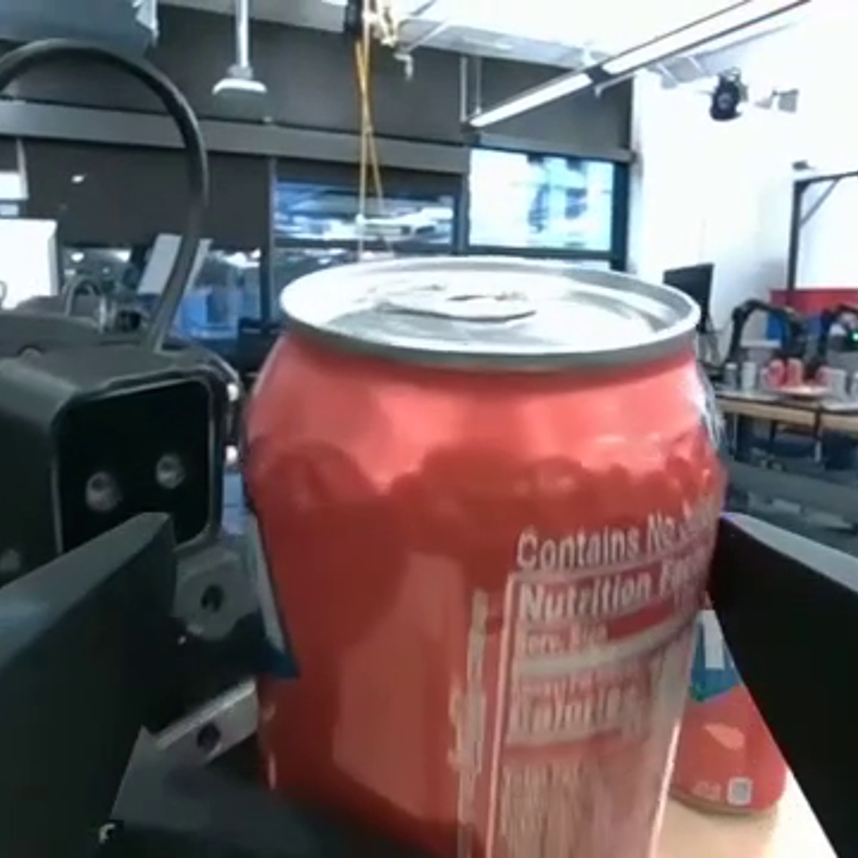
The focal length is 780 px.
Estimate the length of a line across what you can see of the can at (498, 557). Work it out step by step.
Actual span ~ 5.6 cm
Edges: (263, 557), (711, 557)
Apparent span = 711 - 263 = 448 px
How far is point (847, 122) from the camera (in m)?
4.573
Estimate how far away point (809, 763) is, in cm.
8.6
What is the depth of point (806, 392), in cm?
328.1
